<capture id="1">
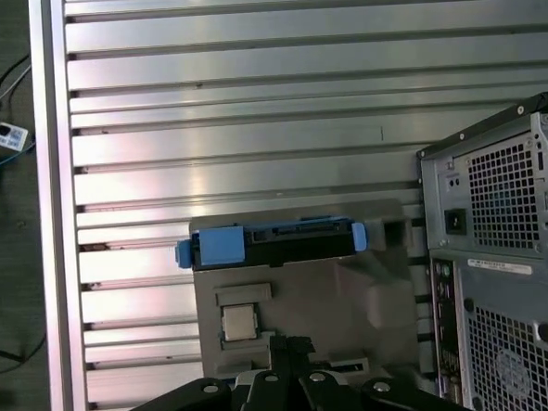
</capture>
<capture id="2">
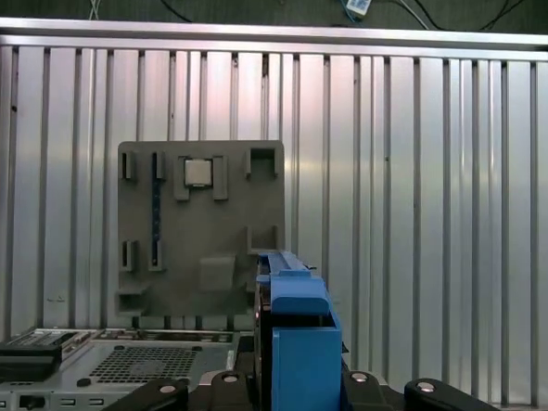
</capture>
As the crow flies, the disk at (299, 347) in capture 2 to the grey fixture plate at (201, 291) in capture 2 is 367 mm.
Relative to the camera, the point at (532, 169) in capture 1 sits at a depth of 230 mm.
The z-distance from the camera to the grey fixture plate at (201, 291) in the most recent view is 456 mm.
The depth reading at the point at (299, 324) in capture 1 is 367 mm.
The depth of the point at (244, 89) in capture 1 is 388 mm.
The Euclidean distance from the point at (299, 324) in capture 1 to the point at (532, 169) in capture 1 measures 238 mm.
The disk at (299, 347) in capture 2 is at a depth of 108 mm.
